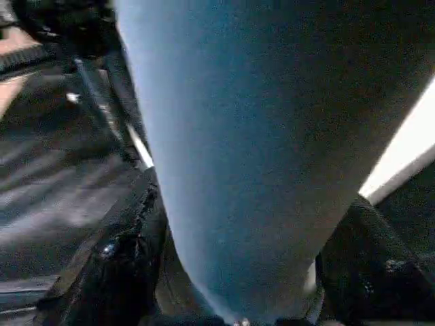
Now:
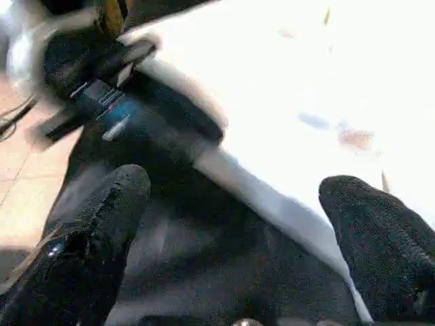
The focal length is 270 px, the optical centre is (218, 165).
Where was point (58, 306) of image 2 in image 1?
on the gripper
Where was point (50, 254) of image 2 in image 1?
on the gripper
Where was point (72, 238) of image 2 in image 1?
on the gripper
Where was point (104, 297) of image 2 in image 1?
on the gripper
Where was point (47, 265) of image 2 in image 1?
on the gripper
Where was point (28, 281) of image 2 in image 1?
on the gripper
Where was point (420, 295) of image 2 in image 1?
on the gripper
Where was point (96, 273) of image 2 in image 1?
on the gripper
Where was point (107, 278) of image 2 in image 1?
on the gripper
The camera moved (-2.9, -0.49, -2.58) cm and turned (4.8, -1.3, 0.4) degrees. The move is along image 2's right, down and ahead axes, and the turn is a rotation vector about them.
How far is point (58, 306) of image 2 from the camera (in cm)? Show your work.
Same point in image 1: it moves with the camera, so can't triangulate
Depth ≈ 5.3 cm
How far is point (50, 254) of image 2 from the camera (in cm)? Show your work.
Same point in image 1: it moves with the camera, so can't triangulate
Depth ≈ 5.5 cm
